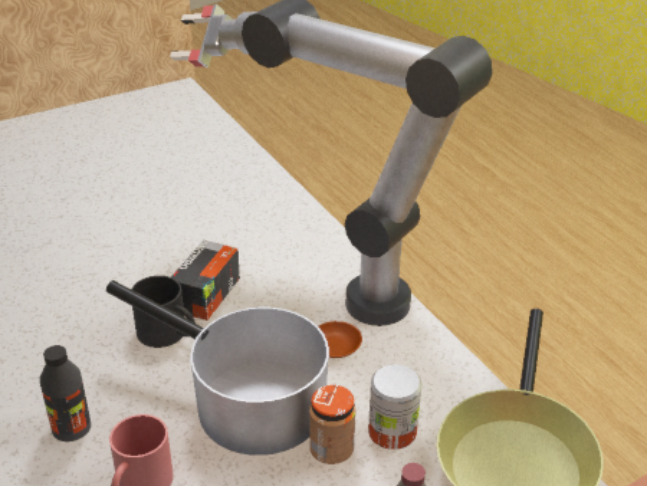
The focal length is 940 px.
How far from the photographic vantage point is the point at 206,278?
5.223ft

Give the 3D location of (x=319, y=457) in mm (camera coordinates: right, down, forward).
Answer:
(-5, 310, 1355)

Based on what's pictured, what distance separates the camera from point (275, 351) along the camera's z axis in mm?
1513

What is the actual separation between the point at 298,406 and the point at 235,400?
0.092m

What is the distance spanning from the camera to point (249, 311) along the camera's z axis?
1463 mm

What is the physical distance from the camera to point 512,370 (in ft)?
8.002

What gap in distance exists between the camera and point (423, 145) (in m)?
1.366

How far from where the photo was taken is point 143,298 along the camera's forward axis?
145.0cm

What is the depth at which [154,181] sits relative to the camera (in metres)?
1.949

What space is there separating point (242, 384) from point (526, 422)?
17.61 inches

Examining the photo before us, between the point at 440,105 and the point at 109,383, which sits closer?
the point at 440,105

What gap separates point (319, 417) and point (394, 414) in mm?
109

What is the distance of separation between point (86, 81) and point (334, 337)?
3.206ft

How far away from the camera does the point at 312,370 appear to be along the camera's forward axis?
4.875ft

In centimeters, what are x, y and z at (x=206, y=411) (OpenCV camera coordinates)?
(-16.8, 24.4, 137.0)
